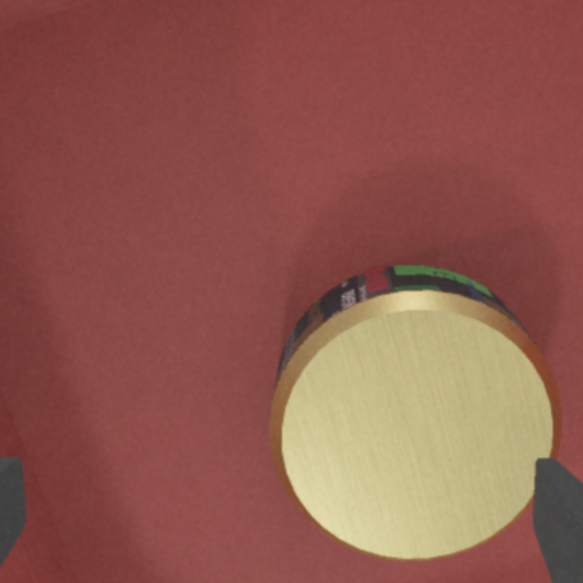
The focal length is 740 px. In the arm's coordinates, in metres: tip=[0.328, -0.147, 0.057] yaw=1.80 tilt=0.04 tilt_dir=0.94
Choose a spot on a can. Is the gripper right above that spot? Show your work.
Can: at (411, 414)
Where the gripper would land: (306, 262)
Offset right in the picture: about 0.030 m
Offset up in the picture: about -0.035 m
Picture right, in the arm's axes = (cos(yaw), sin(yaw)) = (cos(1.80), sin(1.80)) = (-0.227, 0.974)
Picture up, in the arm's axes = (-sin(yaw), cos(yaw)) = (-0.974, -0.227)
Move = offset right * picture right + offset up * picture up = 0.030 * (-0.227, 0.974) + (-0.035) * (-0.974, -0.227) = (0.027, 0.037) m
Goal = tip + move = (0.328, -0.147) + (0.027, 0.037) = (0.355, -0.110) m
Length of the move = sqrt(0.027^2 + 0.037^2) = 0.046 m
Lined up (within 0.02 m)? 0.046 >= 0.02, so no
